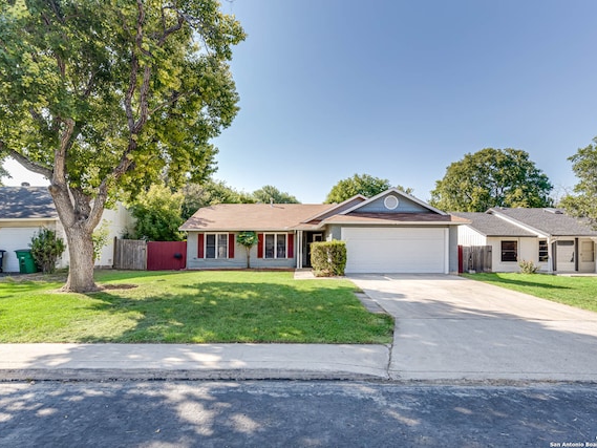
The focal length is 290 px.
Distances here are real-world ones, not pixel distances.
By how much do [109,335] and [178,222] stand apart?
16.9 m

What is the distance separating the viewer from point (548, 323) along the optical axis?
6.01 metres

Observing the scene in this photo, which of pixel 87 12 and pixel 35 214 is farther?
pixel 35 214

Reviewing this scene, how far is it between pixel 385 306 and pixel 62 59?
35.5 ft

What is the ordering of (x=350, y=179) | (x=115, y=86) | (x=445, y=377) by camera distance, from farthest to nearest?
1. (x=350, y=179)
2. (x=115, y=86)
3. (x=445, y=377)

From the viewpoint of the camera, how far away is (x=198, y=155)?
1031 cm

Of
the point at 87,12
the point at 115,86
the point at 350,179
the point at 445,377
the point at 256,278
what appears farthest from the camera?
the point at 350,179

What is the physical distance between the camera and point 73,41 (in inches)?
303

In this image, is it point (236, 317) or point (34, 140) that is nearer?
point (236, 317)

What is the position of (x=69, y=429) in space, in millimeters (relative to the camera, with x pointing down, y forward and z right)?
(1888, 2724, -2094)

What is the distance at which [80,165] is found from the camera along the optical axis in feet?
31.7

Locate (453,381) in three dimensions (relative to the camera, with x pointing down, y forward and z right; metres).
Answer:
(1.97, 3.62, 1.95)

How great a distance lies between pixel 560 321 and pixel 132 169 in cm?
1216

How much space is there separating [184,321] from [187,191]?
26.5 m

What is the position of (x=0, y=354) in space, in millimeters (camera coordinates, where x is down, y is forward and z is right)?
(1895, 4341, -4328)

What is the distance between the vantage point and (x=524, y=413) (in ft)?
9.53

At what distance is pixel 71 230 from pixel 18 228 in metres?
9.56

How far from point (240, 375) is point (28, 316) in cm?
545

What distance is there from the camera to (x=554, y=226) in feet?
62.3

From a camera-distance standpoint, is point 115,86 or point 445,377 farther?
point 115,86

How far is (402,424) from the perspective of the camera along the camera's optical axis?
2745mm

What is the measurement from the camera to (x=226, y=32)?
30.0ft

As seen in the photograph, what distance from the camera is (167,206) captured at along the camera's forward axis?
21030mm
